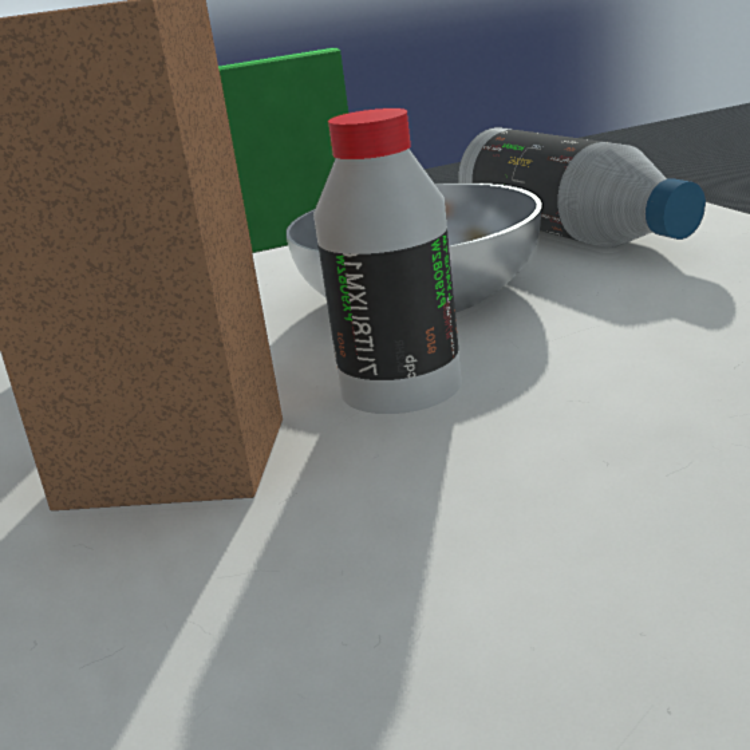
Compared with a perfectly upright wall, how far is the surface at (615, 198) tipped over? about 16°
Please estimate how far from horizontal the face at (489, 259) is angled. about 80°
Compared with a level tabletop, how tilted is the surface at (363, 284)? about 90°
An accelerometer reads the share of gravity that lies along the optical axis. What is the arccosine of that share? about 66°
